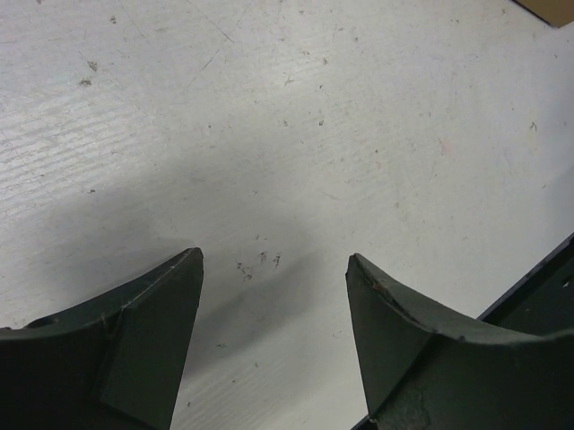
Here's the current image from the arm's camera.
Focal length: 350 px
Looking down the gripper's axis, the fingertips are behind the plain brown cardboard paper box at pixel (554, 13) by twenty centimetres.
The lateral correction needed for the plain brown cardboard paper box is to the right.
